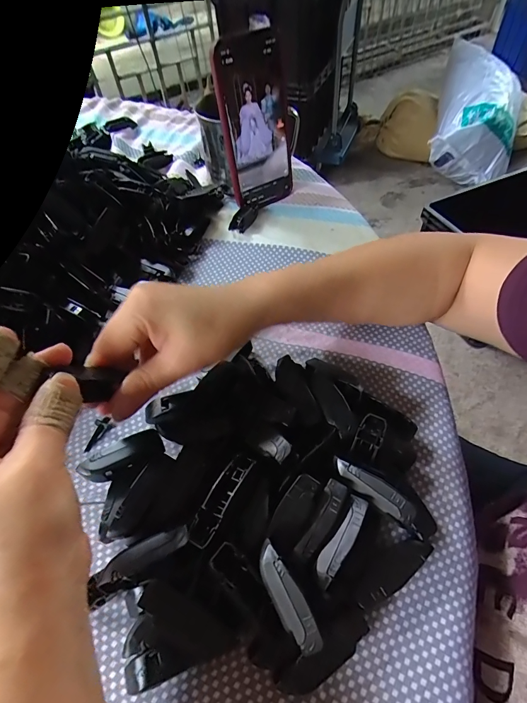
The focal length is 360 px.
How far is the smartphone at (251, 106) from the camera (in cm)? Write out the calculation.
Edge pixels: (241, 32), (266, 205)
Physical span across the view ≈ 18.6 cm
Apparent span = sqrt((266 - 241)^2 + (205 - 32)^2) = 175 px
Distance = focal length * physical span / apparent span = 360 * 18.6 / 175 = 38.3 cm
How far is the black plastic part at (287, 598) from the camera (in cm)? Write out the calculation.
Edge pixels: (264, 542), (315, 654)
Physical span across the view ≈ 6.3 cm
Apparent span = sqrt((315 - 264)^2 + (654 - 542)^2) = 123 px
Distance = focal length * physical span / apparent span = 360 * 6.3 / 123 = 18.4 cm
